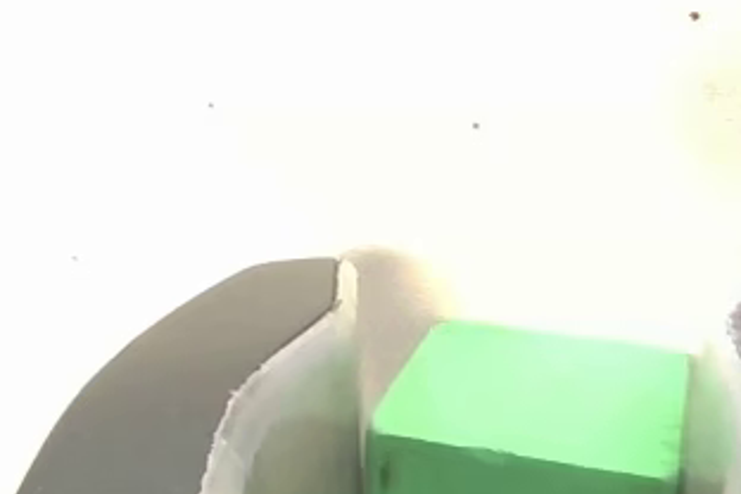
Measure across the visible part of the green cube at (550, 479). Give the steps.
Real size ≈ 3.7 cm
Edges: (366, 479), (678, 479)
Size in pixels = 678 − 366 = 312 px
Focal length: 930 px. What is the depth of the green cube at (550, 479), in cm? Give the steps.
Distance = focal length × real size ÷ size in pixels = 930 × 3.7 ÷ 312 = 11.0 cm
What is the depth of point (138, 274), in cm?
16.9
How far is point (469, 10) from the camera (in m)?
0.129
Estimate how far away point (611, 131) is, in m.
0.129
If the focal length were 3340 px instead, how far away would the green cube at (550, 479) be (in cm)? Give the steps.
Distance = focal length × real size ÷ size in pixels = 3340 × 3.7 ÷ 312 = 39.6 cm
